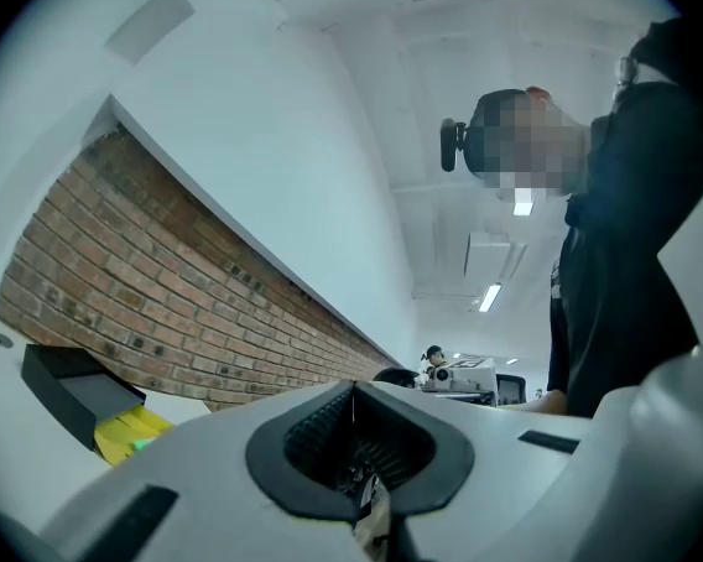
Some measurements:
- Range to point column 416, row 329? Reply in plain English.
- 4.20 meters.
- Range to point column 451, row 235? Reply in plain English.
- 2.54 meters.
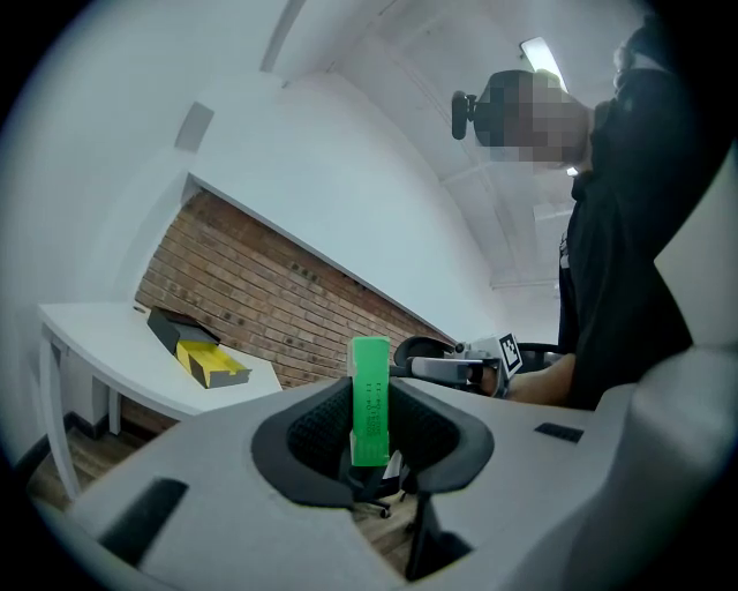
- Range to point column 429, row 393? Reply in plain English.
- 0.08 meters.
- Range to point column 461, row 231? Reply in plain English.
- 2.22 meters.
